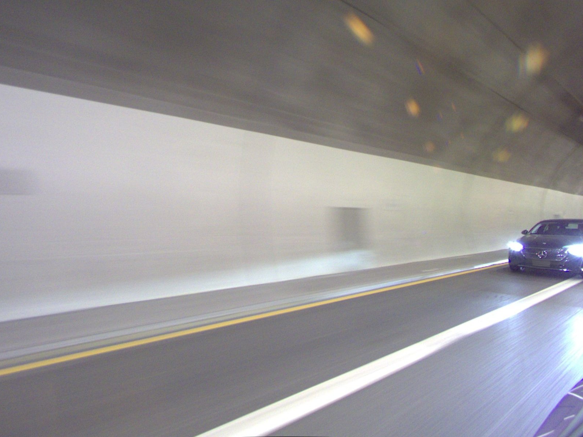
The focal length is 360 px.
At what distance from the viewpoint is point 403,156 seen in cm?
1071

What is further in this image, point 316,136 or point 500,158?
point 500,158

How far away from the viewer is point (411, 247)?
436 inches

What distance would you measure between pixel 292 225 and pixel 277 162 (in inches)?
54.9

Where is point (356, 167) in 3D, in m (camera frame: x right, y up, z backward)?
(1.71, 1.29, -9.49)

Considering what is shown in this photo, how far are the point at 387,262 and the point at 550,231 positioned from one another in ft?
18.3

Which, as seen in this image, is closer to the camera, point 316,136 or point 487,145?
point 316,136

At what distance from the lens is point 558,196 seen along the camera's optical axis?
21.9m

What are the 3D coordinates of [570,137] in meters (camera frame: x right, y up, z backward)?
(13.56, 3.79, -17.62)

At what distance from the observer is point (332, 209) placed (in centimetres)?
905

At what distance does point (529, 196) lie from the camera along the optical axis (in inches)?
730

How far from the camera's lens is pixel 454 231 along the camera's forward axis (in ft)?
43.1

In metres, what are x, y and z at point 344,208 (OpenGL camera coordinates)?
(1.37, 0.26, -9.31)

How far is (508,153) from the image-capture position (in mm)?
15072

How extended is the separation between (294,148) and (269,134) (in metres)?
0.75

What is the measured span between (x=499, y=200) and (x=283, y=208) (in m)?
12.3

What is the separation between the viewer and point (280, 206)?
312 inches

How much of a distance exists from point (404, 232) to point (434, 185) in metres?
2.39

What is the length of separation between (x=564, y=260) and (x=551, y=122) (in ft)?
30.3

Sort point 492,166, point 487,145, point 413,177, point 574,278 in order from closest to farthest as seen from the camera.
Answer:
point 574,278
point 413,177
point 487,145
point 492,166

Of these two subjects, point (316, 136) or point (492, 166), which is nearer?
point (316, 136)

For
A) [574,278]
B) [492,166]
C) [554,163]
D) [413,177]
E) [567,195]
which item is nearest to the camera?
[574,278]

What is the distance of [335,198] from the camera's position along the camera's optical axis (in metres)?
9.11
